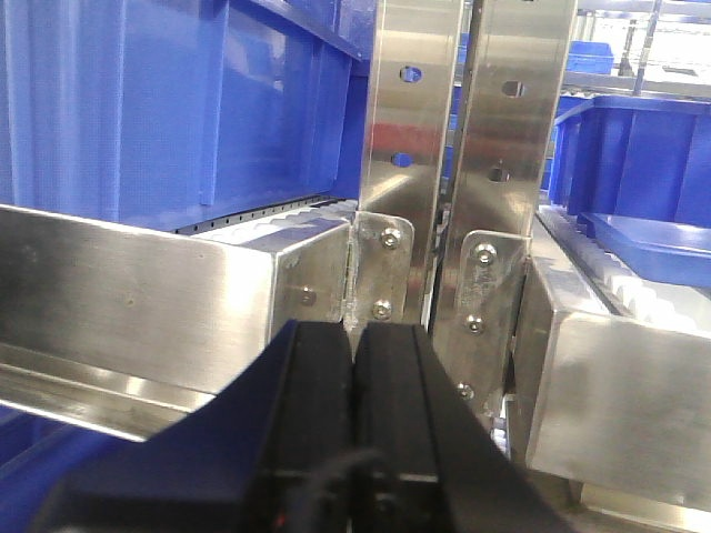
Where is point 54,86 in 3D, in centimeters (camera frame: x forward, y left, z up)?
(25.8, 13.3, 7.3)

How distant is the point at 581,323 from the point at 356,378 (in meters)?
0.145

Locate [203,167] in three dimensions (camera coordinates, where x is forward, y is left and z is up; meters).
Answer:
(0.394, 0.099, 0.054)

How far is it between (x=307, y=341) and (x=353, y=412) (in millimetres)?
22

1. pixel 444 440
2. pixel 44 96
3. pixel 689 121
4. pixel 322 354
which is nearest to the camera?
pixel 444 440

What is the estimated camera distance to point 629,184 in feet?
2.180

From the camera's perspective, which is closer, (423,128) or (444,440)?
(444,440)

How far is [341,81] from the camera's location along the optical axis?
0.635 m

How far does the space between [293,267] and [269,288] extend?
0.021 meters

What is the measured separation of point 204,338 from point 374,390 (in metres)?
0.157

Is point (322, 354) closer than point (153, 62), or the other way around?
point (322, 354)

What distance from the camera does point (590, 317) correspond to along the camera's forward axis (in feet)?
0.682

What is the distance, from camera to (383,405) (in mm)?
82

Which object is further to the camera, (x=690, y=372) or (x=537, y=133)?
(x=537, y=133)

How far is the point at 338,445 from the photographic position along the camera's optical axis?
0.245ft

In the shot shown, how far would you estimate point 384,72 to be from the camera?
0.327 meters

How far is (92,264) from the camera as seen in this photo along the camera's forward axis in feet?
0.776

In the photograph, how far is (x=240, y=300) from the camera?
0.225 m

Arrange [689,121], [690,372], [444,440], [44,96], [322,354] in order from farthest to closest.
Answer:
[689,121]
[44,96]
[690,372]
[322,354]
[444,440]

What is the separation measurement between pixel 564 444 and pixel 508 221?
146mm

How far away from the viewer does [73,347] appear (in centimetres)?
24.7

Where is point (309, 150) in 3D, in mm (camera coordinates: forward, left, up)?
(592, 36, 99)

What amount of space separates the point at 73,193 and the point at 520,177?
242 millimetres
